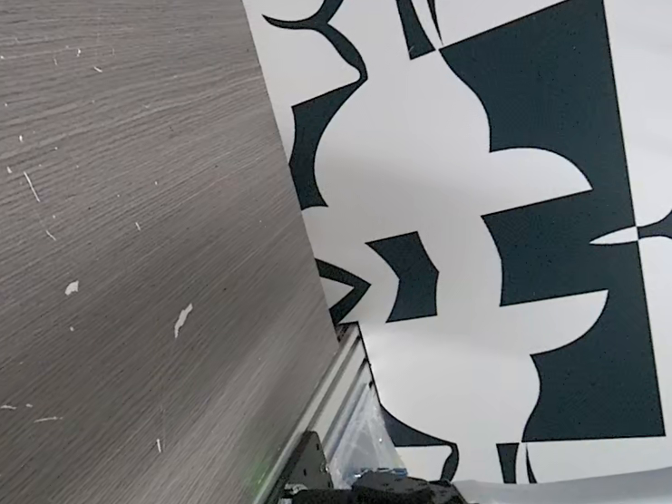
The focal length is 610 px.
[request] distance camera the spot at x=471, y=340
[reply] In this image, the depth of the spot at x=471, y=340 is roughly 75.3 cm.
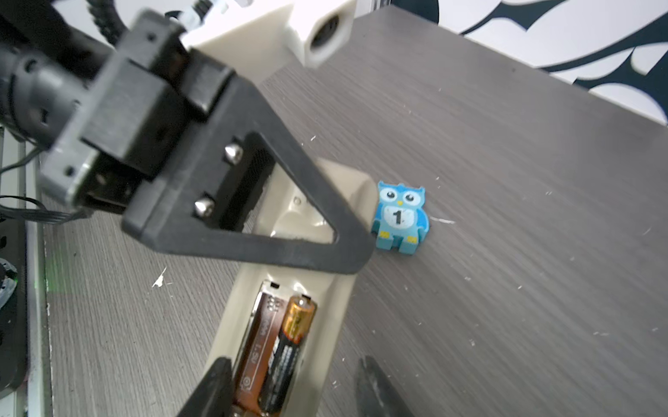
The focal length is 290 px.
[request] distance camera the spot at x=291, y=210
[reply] In this image, the depth of the spot at x=291, y=210 is roughly 12.0 cm.
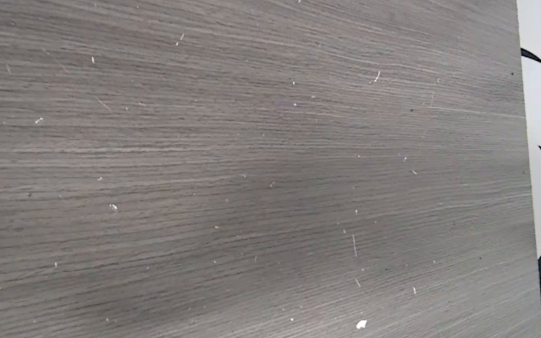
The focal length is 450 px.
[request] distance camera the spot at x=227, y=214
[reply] In this image, the depth of the spot at x=227, y=214 is roughly 27.5 cm.
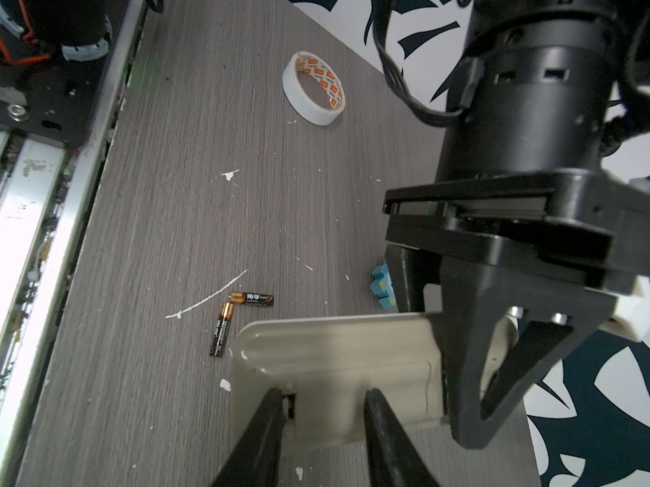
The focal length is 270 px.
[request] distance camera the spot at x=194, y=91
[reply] In this image, the depth of the spot at x=194, y=91 is roughly 29.8 cm.
